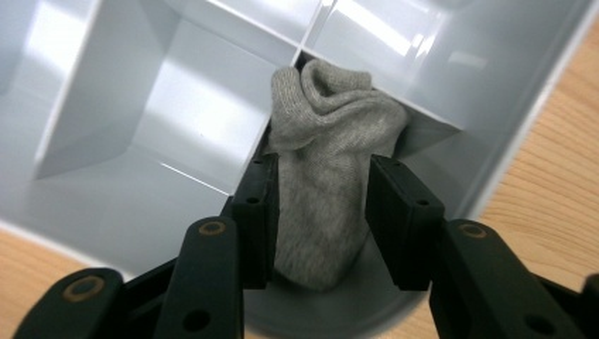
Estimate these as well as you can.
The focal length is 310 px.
From where the picture was taken, the surface at (297,219) is about 11 centimeters away.
The segment joining the surface at (530,48) and the surface at (264,60) has a length of 10 centimeters.
Taking depth into account, the surface at (297,219) and the surface at (468,95) are 7 centimeters apart.
The surface at (468,95) appears at a camera distance of 11 centimeters.
In this image, the depth of the surface at (360,250) is roughly 12 centimeters.
